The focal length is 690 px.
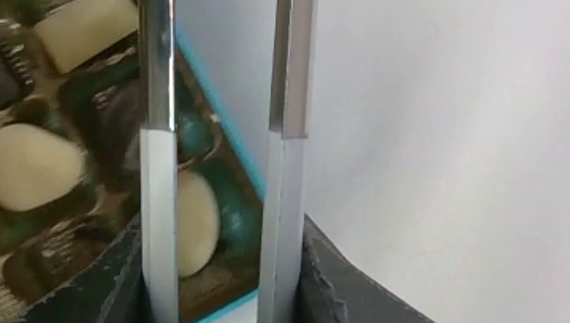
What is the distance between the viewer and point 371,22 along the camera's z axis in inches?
12.30

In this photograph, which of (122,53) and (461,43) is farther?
(461,43)

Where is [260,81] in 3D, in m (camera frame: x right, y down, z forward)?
(-0.011, -0.035, 0.300)

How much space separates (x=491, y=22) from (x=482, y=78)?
0.088 ft

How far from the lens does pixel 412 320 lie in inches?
3.47

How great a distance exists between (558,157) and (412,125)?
73 millimetres

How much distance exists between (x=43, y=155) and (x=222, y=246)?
73 millimetres

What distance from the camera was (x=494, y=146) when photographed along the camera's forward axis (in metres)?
0.322

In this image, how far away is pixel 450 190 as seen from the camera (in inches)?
12.46

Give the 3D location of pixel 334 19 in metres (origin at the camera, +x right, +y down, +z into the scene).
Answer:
(0.022, -0.064, 0.309)

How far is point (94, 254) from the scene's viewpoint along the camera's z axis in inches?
9.88

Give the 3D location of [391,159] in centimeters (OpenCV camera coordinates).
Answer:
(4.7, -0.1, 31.1)

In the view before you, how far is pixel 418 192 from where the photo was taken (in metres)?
0.313

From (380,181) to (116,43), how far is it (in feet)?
0.432

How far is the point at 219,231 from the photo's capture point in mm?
253

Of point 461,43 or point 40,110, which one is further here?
point 461,43

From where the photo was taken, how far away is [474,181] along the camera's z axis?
1.047ft

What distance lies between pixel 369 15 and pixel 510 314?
0.149 m

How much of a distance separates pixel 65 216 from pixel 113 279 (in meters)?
0.160

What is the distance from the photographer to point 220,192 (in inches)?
10.20
